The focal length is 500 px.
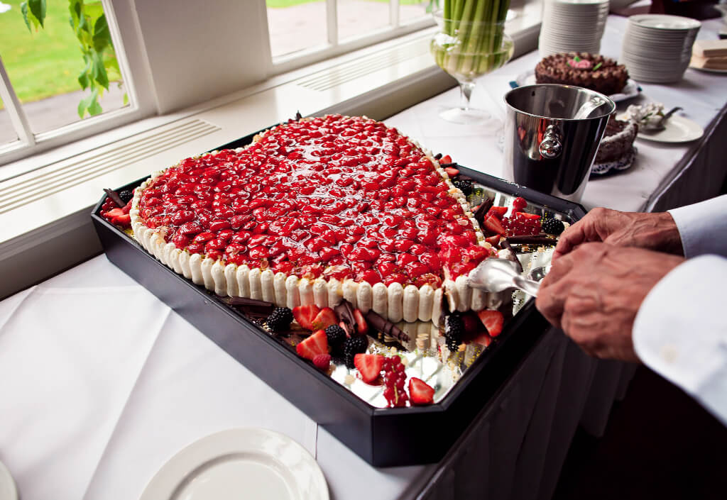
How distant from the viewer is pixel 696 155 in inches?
69.7

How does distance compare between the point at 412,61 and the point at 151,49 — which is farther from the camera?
the point at 412,61

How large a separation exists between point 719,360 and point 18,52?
1.85 metres

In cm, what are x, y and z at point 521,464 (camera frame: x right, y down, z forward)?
(37, 50, 116)

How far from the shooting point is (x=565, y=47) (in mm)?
2281

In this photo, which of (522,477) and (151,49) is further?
(151,49)

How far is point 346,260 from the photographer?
1.02 metres

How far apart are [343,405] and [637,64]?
2212 mm

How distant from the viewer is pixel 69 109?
178 cm

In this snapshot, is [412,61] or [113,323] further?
[412,61]

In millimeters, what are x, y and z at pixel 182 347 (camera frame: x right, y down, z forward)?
(-379, 205, 1037)

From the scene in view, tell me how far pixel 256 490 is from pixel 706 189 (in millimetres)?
2215

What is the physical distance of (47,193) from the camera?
1380mm

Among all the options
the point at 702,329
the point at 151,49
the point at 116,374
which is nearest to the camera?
the point at 702,329

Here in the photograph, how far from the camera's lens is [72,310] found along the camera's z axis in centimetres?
114

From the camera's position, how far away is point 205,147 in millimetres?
1641

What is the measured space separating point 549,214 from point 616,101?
101 centimetres

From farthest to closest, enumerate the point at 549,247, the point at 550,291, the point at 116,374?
1. the point at 549,247
2. the point at 116,374
3. the point at 550,291

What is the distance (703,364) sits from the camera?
0.54m

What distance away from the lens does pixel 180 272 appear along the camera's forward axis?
108cm

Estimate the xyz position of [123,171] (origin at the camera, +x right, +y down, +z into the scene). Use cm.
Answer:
(-73, -24, 151)

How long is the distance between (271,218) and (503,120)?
1201 millimetres

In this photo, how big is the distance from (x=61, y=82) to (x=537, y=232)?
1.75 metres
